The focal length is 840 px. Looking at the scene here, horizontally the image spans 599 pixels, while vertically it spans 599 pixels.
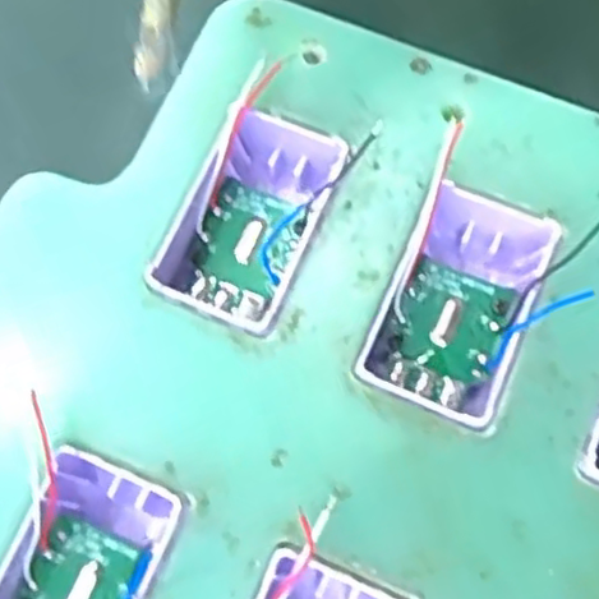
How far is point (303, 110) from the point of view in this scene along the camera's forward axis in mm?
126

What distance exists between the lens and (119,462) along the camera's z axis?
0.112 meters

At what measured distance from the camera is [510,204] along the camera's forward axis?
0.120 m

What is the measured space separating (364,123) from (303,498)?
5.5 centimetres

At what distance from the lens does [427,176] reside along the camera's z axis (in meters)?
0.123

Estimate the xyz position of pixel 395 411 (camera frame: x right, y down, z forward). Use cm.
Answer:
(1.3, 1.5, 11.3)

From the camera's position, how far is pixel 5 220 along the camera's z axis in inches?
4.84

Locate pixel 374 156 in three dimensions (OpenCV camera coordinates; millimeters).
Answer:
(11, -21, 123)

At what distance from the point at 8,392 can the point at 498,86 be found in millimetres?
84

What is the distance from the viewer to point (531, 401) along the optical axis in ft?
0.370

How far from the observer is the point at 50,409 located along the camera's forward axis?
11.4 cm

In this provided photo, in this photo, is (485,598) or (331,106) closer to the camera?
(485,598)

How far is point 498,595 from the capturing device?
10.6 centimetres

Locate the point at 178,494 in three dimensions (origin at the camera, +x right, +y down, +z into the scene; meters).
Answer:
(-0.016, 0.026, 0.110)

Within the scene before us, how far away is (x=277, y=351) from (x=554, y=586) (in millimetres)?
47

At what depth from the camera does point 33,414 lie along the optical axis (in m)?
0.114

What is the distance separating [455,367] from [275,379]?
0.027 m

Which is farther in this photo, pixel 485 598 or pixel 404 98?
pixel 404 98

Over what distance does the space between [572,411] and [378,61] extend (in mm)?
59

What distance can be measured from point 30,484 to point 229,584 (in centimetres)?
3.0
